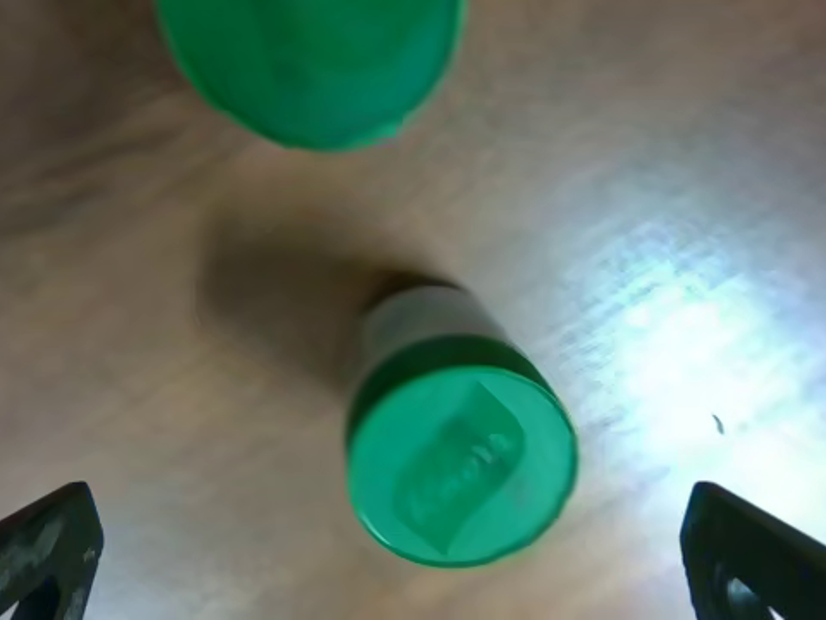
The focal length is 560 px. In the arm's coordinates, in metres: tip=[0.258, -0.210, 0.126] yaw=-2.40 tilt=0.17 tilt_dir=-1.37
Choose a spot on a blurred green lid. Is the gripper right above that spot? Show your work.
Blurred green lid: pixel (308, 54)
Going straight down, the gripper lands at: (378, 372)
Gap right in the picture ≈ -0.016 m
Gap up in the picture ≈ 0.079 m
Picture right, in the arm's axes = (cos(yaw), sin(yaw)) = (cos(-2.40), sin(-2.40)) = (-0.737, -0.675)
Picture up, in the arm's axes = (-sin(yaw), cos(yaw)) = (0.675, -0.737)
Move = gap right * picture right + gap up * picture up = -0.016 * (-0.737, -0.675) + 0.079 * (0.675, -0.737) = (0.065, -0.047) m
Goal = tip + move = (0.258, -0.210) + (0.065, -0.047) = (0.323, -0.257) m
Distance to move = sqrt(0.065^2 + (-0.047)^2) = 0.080 m
Lined up (within 0.02 m)? 0.080 >= 0.02, so no
